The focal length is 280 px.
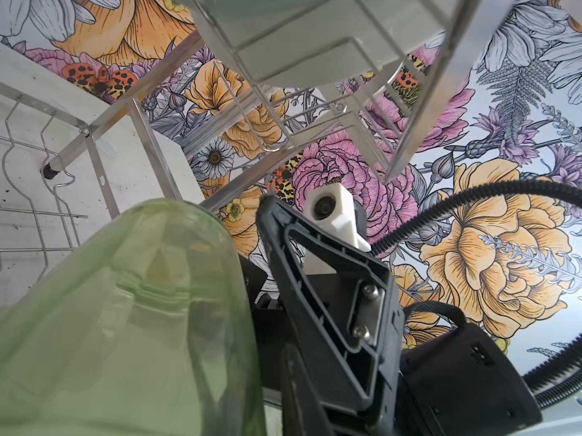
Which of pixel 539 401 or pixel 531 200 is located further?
pixel 531 200

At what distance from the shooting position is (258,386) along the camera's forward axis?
12.0 cm

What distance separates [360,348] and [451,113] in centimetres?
73.9

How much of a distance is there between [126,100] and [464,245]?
71.4 centimetres

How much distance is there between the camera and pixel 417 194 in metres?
0.709

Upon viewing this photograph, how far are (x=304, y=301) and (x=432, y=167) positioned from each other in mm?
692

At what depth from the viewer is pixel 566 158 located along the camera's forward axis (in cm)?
65.7

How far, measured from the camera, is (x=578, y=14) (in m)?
0.669

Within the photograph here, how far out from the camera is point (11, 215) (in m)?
0.263

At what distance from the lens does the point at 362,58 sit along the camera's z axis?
0.389 feet

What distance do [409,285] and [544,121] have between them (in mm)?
451

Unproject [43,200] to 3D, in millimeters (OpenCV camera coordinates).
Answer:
(-292, -19, 305)

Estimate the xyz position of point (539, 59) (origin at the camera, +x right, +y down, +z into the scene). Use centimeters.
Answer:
(56.2, -34.1, 68.0)

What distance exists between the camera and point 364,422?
4.89 inches

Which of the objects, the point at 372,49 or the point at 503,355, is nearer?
the point at 372,49

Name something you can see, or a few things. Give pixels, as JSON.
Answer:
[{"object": "tumbler", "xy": [93, 331]}]

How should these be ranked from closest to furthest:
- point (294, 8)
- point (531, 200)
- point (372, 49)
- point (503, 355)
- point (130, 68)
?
point (294, 8) < point (372, 49) < point (503, 355) < point (130, 68) < point (531, 200)

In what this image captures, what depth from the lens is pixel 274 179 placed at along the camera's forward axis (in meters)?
0.788
